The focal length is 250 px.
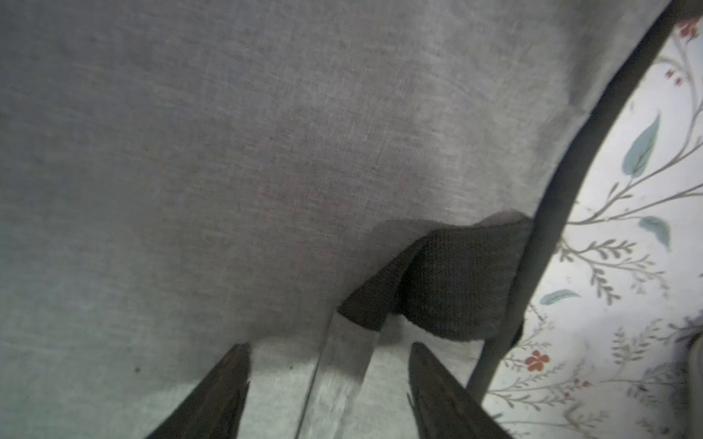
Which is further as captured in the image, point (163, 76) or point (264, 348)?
point (264, 348)

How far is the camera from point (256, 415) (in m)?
0.10

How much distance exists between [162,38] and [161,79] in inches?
0.44

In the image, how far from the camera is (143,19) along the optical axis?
0.07 meters

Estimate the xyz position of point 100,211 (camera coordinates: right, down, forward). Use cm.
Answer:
(-8.1, -0.2, 8.4)

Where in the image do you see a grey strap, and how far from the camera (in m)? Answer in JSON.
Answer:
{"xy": [342, 364], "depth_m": 0.099}

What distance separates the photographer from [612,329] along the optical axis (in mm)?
137

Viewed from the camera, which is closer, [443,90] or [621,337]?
[443,90]

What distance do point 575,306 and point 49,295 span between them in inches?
9.34

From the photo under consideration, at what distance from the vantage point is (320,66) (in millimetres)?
81

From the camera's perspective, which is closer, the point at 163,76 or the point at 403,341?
the point at 163,76

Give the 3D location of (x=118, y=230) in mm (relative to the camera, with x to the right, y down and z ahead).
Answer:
(-76, 4, 86)

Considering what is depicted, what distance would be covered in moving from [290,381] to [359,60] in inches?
4.68

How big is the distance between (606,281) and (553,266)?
0.106 feet

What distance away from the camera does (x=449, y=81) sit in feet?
0.28

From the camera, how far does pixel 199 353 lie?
0.10 metres

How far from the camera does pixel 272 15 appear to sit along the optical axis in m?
0.08

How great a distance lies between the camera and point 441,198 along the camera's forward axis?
0.09m
